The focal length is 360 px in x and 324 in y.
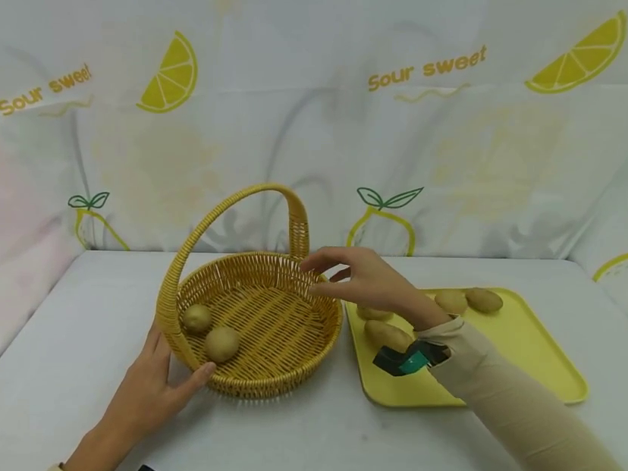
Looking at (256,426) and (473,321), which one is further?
(473,321)

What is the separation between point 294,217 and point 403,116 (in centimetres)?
23.9

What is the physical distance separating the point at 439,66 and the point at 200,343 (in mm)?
546

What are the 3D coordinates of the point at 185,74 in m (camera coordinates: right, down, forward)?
(-0.182, -0.251, 0.494)

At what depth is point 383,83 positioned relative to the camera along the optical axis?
52.9 centimetres

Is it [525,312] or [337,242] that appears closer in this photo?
[525,312]

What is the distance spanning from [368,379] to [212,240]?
1.313ft

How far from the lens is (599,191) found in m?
0.629

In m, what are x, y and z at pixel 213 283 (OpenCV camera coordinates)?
(-0.167, 0.088, 0.574)

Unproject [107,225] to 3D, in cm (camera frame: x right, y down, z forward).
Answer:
(-39.9, -2.1, 65.8)

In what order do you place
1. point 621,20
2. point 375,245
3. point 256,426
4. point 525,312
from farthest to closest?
point 375,245 > point 525,312 > point 621,20 > point 256,426

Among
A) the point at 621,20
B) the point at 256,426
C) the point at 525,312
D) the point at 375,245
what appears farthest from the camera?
the point at 375,245

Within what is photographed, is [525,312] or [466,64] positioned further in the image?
[525,312]

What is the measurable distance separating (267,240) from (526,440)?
0.501m

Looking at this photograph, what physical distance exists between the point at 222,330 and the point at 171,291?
0.616 feet

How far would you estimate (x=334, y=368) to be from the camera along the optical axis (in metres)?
0.508

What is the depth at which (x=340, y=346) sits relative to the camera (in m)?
0.542

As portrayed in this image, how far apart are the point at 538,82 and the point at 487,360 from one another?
1.447 feet

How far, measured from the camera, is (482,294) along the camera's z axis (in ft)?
1.937

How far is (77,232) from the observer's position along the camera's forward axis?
2.194ft

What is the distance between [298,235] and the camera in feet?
1.743

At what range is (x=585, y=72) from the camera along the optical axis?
523 mm

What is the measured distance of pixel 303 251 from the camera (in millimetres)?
549
